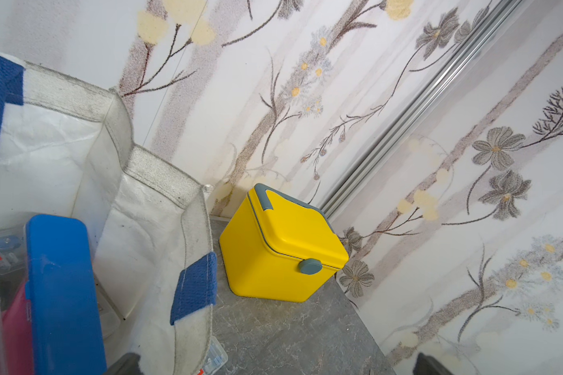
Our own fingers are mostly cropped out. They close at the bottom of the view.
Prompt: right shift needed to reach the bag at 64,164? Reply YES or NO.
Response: NO.

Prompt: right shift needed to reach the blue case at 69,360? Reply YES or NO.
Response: NO.

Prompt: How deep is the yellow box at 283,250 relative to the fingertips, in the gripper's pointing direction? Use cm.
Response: 30.8 centimeters.

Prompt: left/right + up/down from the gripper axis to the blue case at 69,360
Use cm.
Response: 16.6 centimeters left, 10.9 centimeters down.

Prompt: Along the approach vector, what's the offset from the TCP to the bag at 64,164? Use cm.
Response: 18.5 centimeters.

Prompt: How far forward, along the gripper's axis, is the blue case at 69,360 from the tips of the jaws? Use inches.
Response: 3.2 inches.

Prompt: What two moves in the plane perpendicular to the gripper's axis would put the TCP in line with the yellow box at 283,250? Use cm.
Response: 1.0 centimeters right, 16.5 centimeters down.

